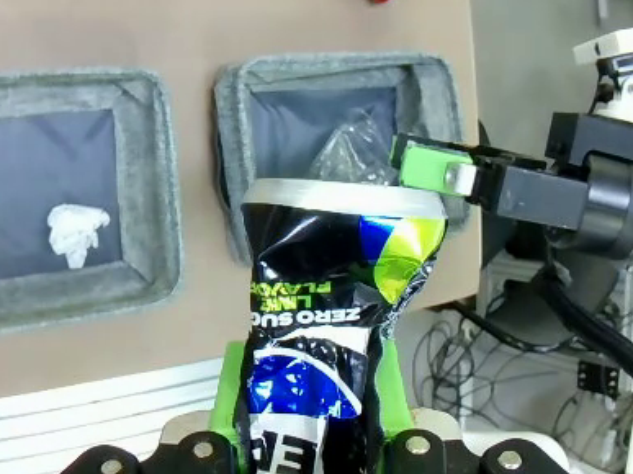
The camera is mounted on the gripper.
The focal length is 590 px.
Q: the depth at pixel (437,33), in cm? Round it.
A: About 78 cm
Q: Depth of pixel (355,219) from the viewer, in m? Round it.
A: About 0.12 m
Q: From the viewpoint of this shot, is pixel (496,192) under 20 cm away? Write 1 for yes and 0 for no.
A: 0
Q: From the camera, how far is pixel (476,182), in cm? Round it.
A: About 31 cm
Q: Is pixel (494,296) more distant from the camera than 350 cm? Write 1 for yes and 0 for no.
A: 0
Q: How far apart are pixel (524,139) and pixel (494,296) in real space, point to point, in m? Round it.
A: About 0.71 m
